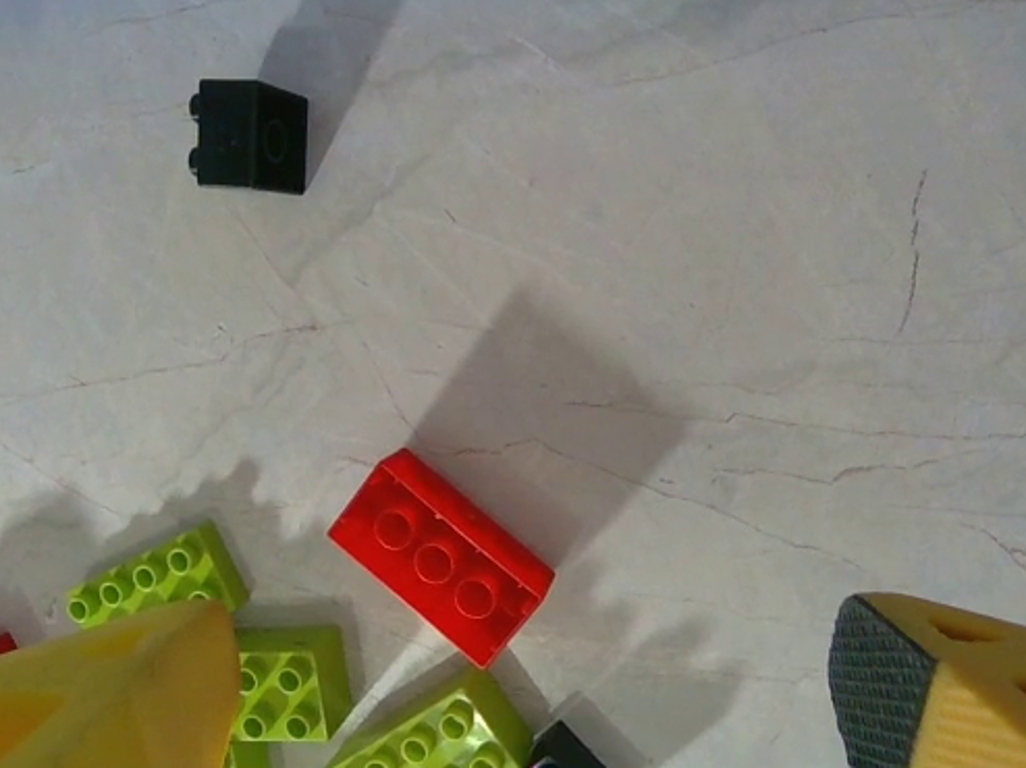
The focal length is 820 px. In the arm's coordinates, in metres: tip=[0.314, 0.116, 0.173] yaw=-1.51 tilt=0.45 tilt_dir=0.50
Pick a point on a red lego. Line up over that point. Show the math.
Red lego: at (410, 528)
Where the gripper would land: (639, 421)
Offset right in the picture ~ -0.068 m
Offset up in the picture ~ -0.032 m
Picture right, in the arm's axes = (cos(yaw), sin(yaw)) = (cos(-1.51), sin(-1.51)) = (0.061, -0.998)
Picture up, in the arm's axes = (-sin(yaw), cos(yaw)) = (0.998, 0.061)
Move = offset right * picture right + offset up * picture up = -0.068 * (0.061, -0.998) + (-0.032) * (0.998, 0.061) = (-0.036, 0.066) m
New position = tip + move = (0.314, 0.116) + (-0.036, 0.066) = (0.278, 0.182) m
Length of the move = sqrt((-0.036)**2 + 0.066**2) = 0.075 m
Lined up before the move (within 0.02 m)? 0.075 >= 0.02, so no
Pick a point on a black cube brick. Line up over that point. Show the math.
Black cube brick: at (252, 123)
Where the gripper would land: (639, 421)
Offset right in the picture ~ -0.109 m
Offset up in the picture ~ 0.090 m
Picture right, in the arm's axes = (cos(yaw), sin(yaw)) = (cos(-1.51), sin(-1.51)) = (0.061, -0.998)
Picture up, in the arm's axes = (-sin(yaw), cos(yaw)) = (0.998, 0.061)
Move = offset right * picture right + offset up * picture up = -0.109 * (0.061, -0.998) + 0.090 * (0.998, 0.061) = (0.083, 0.114) m
New position = tip + move = (0.314, 0.116) + (0.083, 0.114) = (0.397, 0.230) m
Length of the move = sqrt(0.083**2 + 0.114**2) = 0.141 m
Lined up before the move (within 0.02 m)? 0.141 >= 0.02, so no
